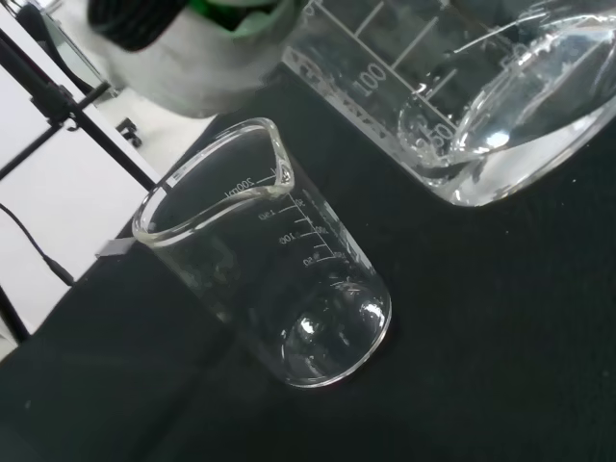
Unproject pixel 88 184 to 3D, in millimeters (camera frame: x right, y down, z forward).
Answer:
(-736, -157, 1958)

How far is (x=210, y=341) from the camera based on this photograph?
0.319 m

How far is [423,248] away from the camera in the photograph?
0.276m

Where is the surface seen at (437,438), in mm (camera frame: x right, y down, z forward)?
(43, 70, 200)

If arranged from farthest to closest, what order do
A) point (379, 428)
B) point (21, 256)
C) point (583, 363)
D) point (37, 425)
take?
point (21, 256) → point (37, 425) → point (379, 428) → point (583, 363)

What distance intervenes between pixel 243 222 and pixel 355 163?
18.2cm

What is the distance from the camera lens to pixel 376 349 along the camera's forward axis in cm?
24.5

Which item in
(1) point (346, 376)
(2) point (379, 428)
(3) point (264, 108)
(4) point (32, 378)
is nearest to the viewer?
(2) point (379, 428)

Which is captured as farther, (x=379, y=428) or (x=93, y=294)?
(x=93, y=294)

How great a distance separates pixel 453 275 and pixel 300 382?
0.262ft

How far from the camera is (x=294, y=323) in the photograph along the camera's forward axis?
0.237m

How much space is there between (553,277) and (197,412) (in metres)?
0.170

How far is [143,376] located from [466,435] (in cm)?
19.7

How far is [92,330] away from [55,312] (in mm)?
81

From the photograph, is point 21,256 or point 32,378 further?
point 21,256

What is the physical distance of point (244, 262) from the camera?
215mm

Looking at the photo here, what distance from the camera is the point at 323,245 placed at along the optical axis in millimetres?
231

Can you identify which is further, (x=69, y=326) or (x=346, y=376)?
(x=69, y=326)

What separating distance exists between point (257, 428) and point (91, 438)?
0.115m

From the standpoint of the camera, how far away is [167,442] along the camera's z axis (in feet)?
0.908

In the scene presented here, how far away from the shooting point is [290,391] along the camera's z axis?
0.839 feet

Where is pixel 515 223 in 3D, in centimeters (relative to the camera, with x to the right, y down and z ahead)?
(8.8, -0.3, 25.5)

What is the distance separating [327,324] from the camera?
24.2cm
